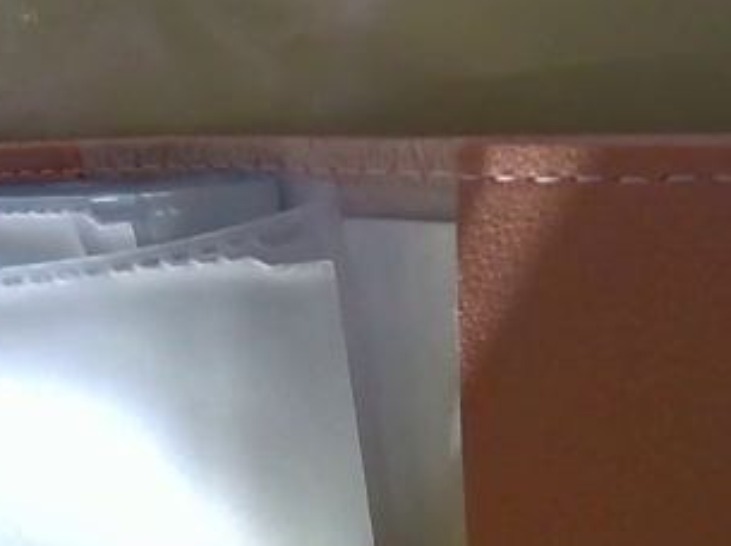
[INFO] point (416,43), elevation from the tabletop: 0.0 inches
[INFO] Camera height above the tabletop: 2.8 inches
